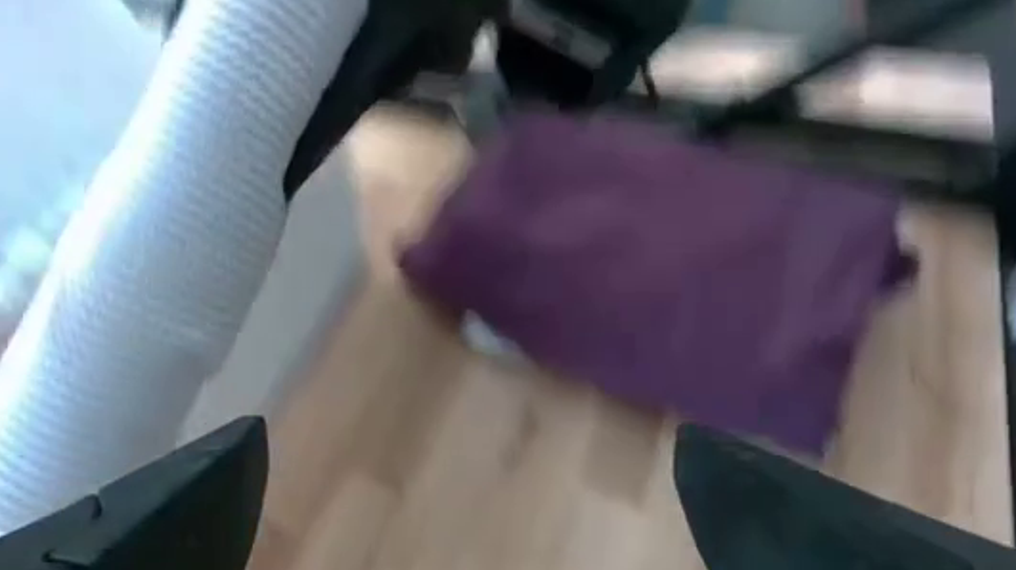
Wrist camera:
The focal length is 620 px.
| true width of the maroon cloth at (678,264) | 27 centimeters. |
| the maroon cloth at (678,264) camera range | 39 centimeters. |
